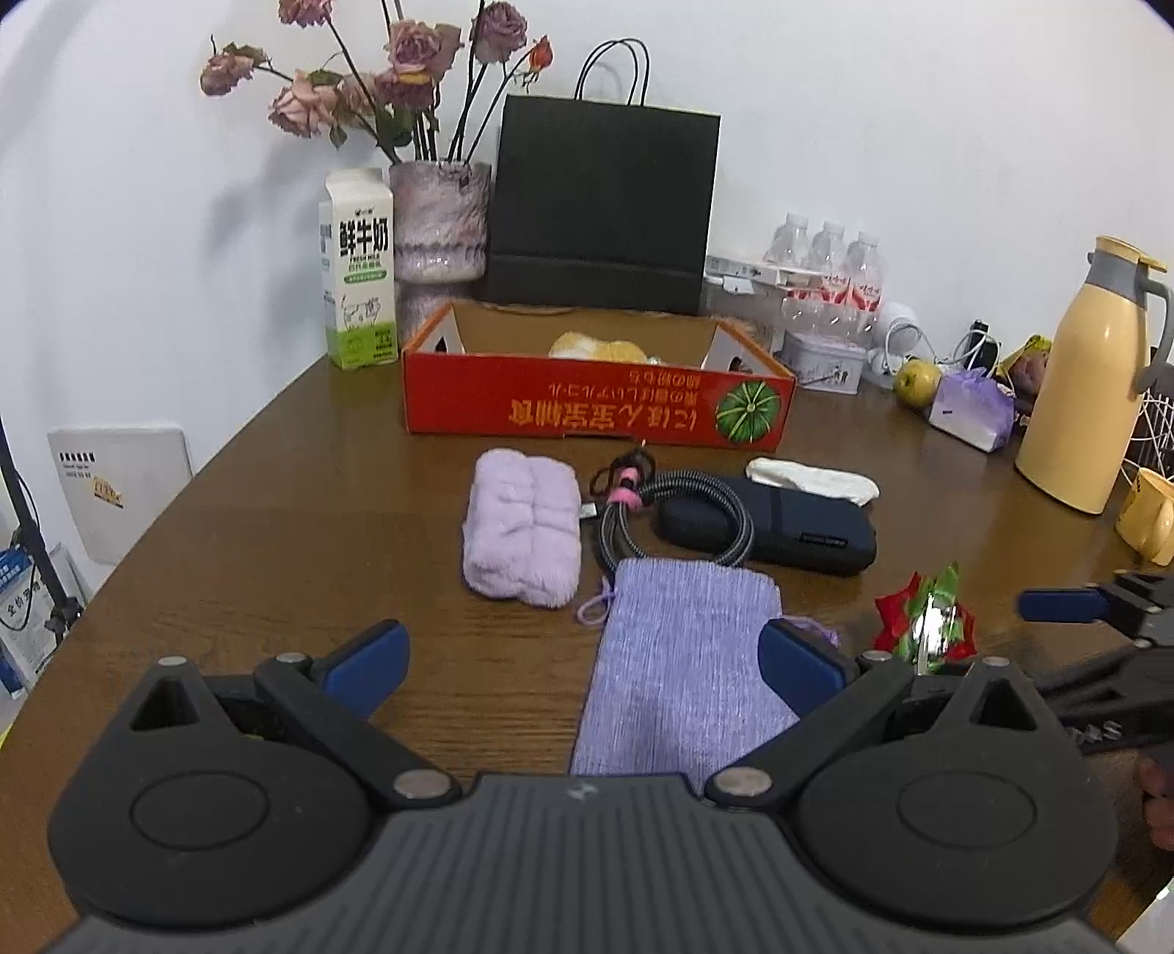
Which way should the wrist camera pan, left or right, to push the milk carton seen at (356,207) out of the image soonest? right
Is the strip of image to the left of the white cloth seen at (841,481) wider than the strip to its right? yes
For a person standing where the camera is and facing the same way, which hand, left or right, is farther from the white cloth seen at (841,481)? left
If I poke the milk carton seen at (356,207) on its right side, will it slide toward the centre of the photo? no
